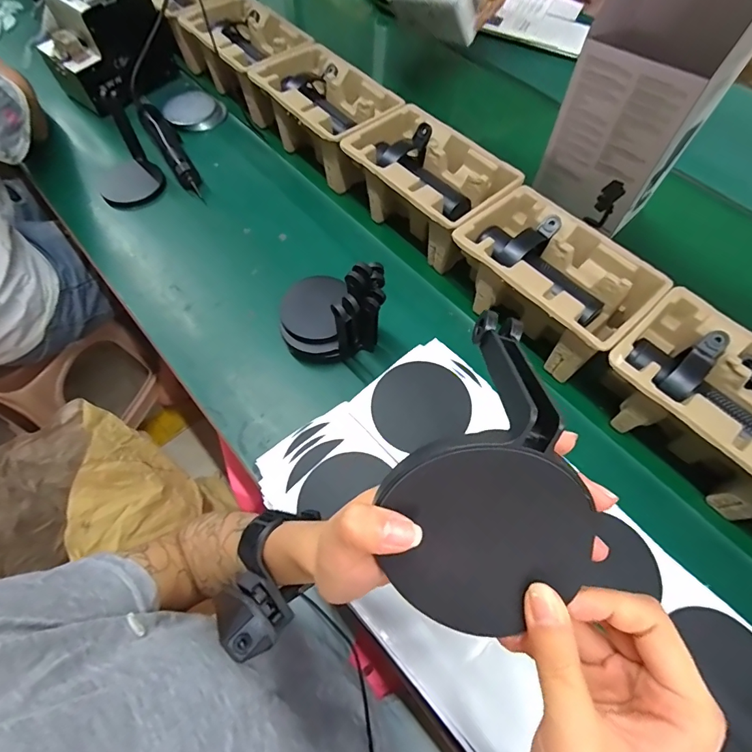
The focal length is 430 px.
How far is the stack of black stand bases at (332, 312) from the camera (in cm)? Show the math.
Edge pixels: (281, 302), (384, 301)
True size parallel to the image plane ~ 12.5 cm
Size in the image = sqrt((384 - 281)**2 + (302 - 301)**2) = 103 px
Distance from the camera = focal length * true size / size in the image = 430 * 12.5 / 103 = 52.2 cm
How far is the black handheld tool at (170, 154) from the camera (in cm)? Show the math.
Edge pixels: (140, 103), (202, 199)
True size parallel to the image plane ~ 19.6 cm
Size in the image = sqrt((202 - 140)**2 + (199 - 103)**2) = 114 px
Distance from the camera = focal length * true size / size in the image = 430 * 19.6 / 114 = 73.9 cm
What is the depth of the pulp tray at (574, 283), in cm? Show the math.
Edge pixels: (476, 215), (622, 338)
True size parallel to the image plane ~ 24.7 cm
Size in the image = sqrt((622 - 476)**2 + (338 - 215)**2) = 191 px
Distance from the camera = focal length * true size / size in the image = 430 * 24.7 / 191 = 55.6 cm
